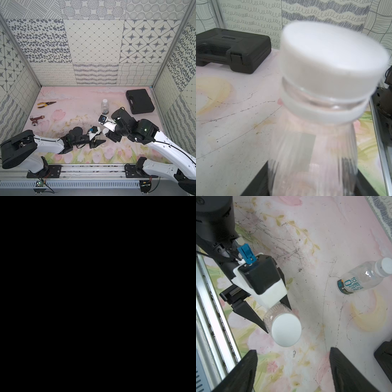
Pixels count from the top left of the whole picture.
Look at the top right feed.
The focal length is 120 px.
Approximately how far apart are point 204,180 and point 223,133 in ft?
0.256

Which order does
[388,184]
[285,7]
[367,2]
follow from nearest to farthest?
[388,184]
[367,2]
[285,7]

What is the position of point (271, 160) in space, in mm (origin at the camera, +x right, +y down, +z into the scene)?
(-11, 31, 65)

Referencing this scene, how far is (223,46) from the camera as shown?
0.413 m

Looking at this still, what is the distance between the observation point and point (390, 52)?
471mm

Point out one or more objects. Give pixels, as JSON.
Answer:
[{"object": "clear ribbed bottle", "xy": [313, 160]}]

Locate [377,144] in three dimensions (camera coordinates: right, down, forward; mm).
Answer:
(178, 93, 237)

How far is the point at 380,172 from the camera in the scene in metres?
0.199

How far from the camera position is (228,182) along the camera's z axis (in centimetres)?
19.7

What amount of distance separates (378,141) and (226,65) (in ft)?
1.633

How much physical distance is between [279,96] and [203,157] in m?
0.188

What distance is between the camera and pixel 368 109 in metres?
0.306

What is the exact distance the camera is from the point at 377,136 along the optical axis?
0.812ft

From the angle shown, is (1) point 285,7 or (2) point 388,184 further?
(1) point 285,7

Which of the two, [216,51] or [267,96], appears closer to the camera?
[267,96]

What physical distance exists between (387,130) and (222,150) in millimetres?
338

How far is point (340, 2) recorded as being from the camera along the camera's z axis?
17.38 inches

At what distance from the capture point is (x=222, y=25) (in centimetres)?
67.9
